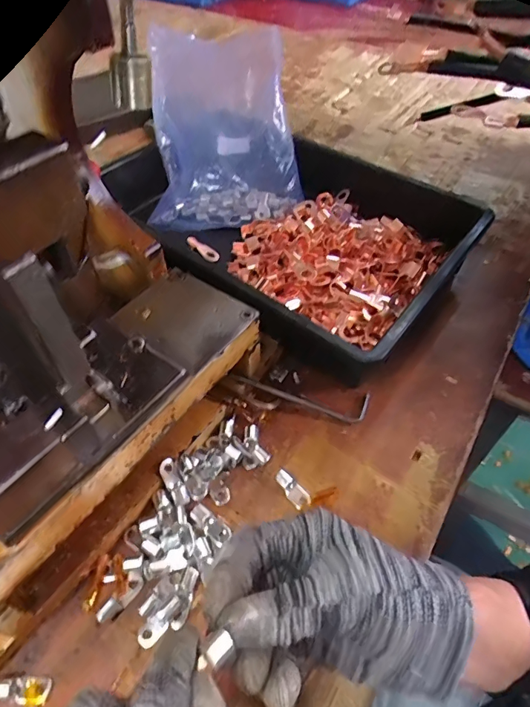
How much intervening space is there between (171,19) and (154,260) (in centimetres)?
105.3

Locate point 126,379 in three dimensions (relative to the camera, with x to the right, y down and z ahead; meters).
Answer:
(-0.085, 0.016, 0.276)

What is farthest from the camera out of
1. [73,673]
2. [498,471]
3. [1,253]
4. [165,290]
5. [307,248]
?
[498,471]

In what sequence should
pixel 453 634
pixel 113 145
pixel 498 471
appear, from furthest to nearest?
pixel 498 471 → pixel 113 145 → pixel 453 634

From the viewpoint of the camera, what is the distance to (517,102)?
0.42 metres

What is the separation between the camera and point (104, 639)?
10.69 inches

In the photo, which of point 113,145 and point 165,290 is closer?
point 165,290

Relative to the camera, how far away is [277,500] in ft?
1.06

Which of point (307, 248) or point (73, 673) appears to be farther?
point (307, 248)

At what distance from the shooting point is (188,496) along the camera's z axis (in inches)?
12.48

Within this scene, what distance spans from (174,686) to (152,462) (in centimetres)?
17.8

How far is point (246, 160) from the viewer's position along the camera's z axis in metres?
0.54

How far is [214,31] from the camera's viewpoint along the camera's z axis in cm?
97.1

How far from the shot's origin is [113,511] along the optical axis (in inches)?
12.07

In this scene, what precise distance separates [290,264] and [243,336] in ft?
0.45

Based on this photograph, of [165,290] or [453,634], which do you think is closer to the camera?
[453,634]

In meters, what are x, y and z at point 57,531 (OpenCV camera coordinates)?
(-0.113, 0.097, 0.244)

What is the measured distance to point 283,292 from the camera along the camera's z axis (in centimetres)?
42.6

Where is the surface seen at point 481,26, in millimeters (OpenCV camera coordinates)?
(198, -299, 410)

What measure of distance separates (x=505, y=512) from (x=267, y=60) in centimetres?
66.2

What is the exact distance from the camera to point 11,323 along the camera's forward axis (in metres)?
0.16

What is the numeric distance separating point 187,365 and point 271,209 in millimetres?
300

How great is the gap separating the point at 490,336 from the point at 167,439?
0.31 meters
